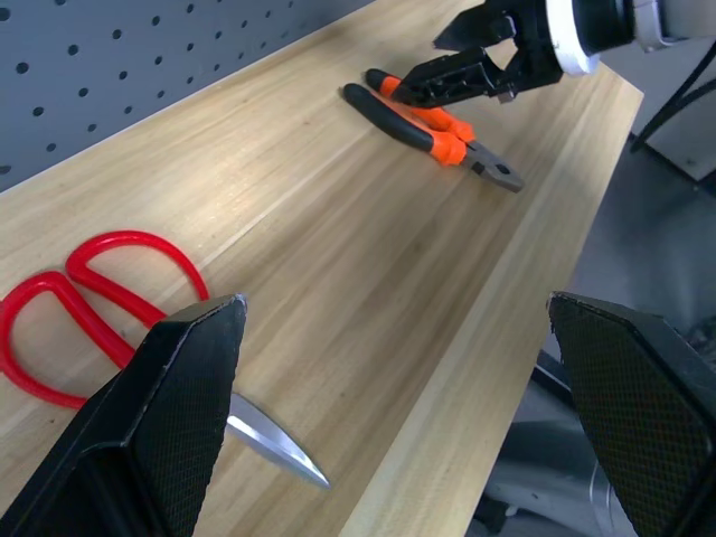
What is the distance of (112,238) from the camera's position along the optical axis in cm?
22.8

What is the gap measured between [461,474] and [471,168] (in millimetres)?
225

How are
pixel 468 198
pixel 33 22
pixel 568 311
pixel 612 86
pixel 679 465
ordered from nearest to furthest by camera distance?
pixel 679 465, pixel 568 311, pixel 33 22, pixel 468 198, pixel 612 86

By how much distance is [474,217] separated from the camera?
32.2 cm

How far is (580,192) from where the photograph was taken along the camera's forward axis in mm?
376

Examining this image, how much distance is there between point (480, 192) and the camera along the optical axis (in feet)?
1.109

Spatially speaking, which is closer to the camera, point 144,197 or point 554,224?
point 144,197

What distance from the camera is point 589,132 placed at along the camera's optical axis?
435 mm

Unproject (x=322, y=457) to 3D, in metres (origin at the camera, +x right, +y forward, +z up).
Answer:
(-0.016, 0.210, -0.089)

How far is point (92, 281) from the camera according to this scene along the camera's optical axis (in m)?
0.212

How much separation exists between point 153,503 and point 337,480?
0.160 m

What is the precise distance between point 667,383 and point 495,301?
0.229 m

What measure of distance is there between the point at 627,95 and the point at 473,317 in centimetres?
41.1

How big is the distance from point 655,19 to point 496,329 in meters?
0.189

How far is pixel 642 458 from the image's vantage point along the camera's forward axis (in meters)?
0.069

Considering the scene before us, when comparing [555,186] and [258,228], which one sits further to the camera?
[555,186]

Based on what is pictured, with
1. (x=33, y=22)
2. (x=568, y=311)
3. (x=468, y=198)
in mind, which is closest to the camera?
(x=568, y=311)

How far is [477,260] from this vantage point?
0.302 m

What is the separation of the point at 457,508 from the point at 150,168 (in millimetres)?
251

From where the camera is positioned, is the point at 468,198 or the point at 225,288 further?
the point at 468,198

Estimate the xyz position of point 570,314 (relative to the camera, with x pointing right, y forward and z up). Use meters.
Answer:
(0.046, 0.096, -0.010)

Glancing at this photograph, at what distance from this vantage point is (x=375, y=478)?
21.3 centimetres

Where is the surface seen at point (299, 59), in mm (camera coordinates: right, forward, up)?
(-46, 352, 168)
